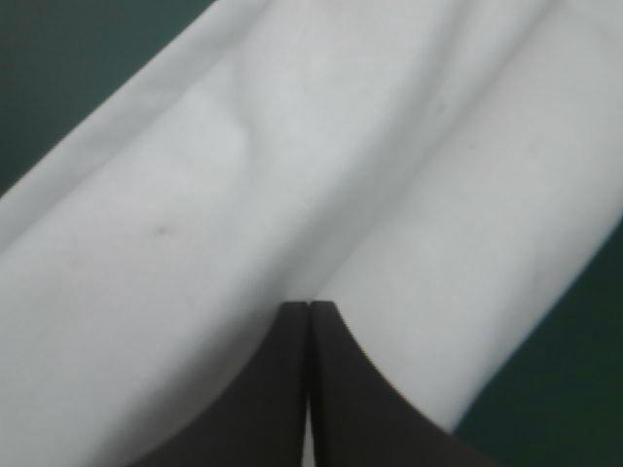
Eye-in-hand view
is pixel (471,319) further away than 20 centimetres from cam
(yes/no) -> No
Is pixel (462,290) further away from the camera than pixel (106,203)? (yes/no) -> Yes
Give me the difference in range between pixel (404,182) and pixel (347,419), the first being farther. Report lengths in centimeters. Roughly is fine. Spell it out. -> Nine centimetres
